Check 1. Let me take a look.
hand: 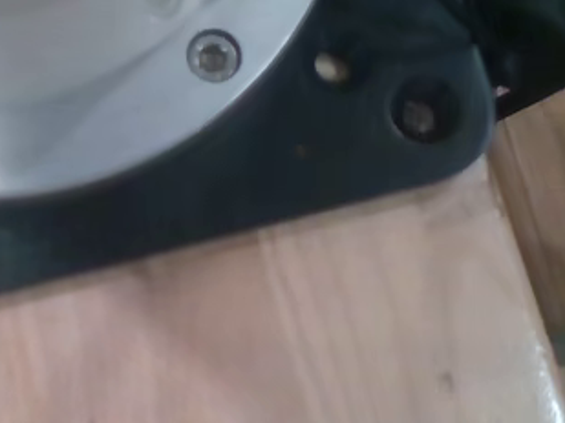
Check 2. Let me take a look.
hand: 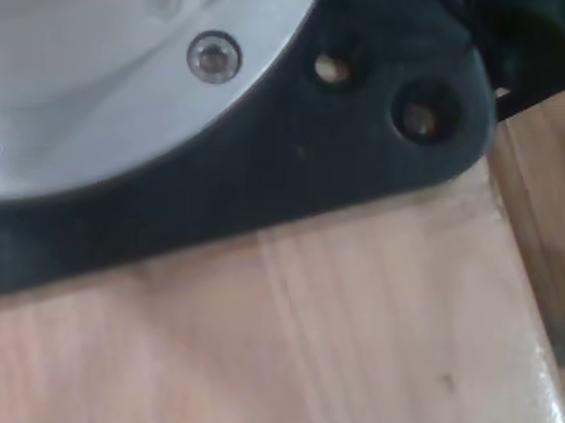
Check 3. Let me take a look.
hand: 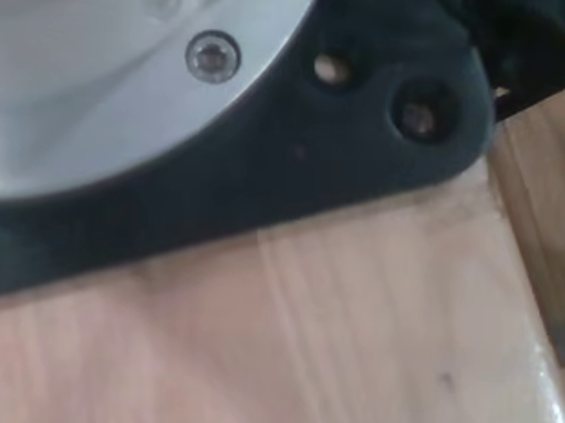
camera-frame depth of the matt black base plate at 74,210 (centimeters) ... 16.7
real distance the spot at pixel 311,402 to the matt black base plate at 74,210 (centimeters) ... 5.1
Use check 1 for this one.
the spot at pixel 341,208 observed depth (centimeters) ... 19.0
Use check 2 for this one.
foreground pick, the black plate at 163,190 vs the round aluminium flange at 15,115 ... round aluminium flange
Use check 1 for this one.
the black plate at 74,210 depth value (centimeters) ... 16.6
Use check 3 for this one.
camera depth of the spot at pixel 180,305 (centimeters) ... 18.4
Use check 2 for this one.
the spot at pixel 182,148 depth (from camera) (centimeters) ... 17.1
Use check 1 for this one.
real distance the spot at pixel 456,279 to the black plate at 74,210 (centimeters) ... 6.6
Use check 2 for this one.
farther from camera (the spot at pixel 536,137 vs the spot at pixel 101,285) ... spot at pixel 536,137
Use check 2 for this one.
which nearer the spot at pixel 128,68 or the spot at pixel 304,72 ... spot at pixel 128,68
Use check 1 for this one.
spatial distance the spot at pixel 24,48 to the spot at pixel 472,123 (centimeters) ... 9.3
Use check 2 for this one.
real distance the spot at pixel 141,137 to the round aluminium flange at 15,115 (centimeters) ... 2.7
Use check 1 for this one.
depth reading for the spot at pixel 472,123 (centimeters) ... 19.0
